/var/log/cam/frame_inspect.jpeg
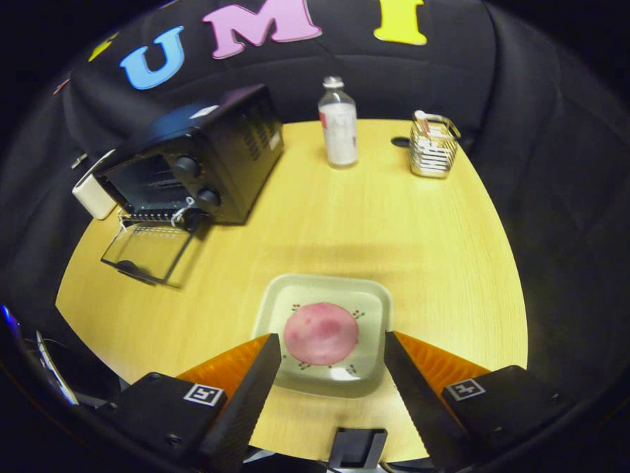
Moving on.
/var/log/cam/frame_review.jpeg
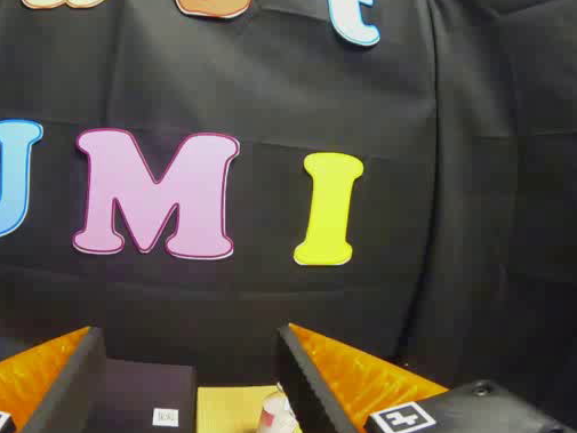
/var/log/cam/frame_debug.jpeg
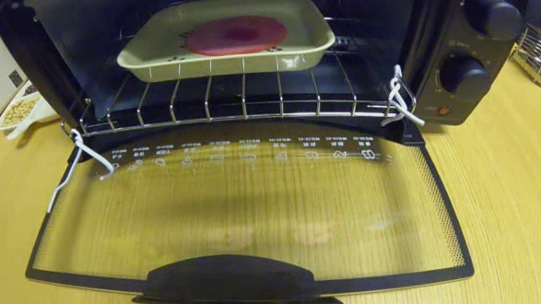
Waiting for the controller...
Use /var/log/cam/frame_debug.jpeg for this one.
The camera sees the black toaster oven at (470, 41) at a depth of sixteen centimetres.
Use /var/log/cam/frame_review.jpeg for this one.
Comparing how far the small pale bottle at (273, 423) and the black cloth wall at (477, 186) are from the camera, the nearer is the small pale bottle.
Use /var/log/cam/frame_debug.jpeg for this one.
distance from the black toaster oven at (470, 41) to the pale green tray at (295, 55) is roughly thirteen centimetres
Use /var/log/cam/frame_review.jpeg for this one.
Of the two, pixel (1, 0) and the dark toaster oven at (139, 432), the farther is pixel (1, 0).
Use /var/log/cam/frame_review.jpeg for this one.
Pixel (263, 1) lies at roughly eighty-three centimetres from the camera.
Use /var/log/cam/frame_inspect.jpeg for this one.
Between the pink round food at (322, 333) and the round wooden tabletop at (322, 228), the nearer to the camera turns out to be the pink round food.
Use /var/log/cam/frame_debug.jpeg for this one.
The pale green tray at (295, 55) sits nineteen centimetres from the camera.
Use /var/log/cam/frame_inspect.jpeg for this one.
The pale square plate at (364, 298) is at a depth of twenty-six centimetres.
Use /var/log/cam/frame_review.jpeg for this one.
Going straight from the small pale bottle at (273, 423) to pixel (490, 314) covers seventy-two centimetres.
